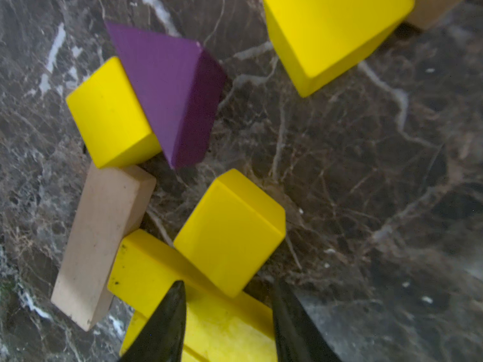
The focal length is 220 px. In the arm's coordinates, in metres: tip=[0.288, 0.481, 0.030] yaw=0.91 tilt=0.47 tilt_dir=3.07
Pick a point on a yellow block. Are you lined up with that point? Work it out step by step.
Yellow block: pixel (119, 138)
Where the gripper would land: (236, 274)
Gap right in the picture ≈ -0.040 m
Gap up in the picture ≈ 0.061 m
Picture right, in the arm's axes = (cos(yaw), sin(yaw)) = (cos(0.91), sin(0.91)) = (0.614, 0.790)
Picture up, in the arm's axes = (-sin(yaw), cos(yaw)) = (-0.790, 0.614)
Move = gap right × picture right + gap up × picture up = -0.040 × (0.614, 0.790) + 0.061 × (-0.790, 0.614) = (-0.073, 0.006) m
Target = tip + move = (0.288, 0.481) + (-0.073, 0.006) = (0.215, 0.487) m
Distance to move = √((-0.073)² + 0.006²) = 0.073 m
Lined up (within 0.02 m)? 0.073 ≥ 0.02, so no
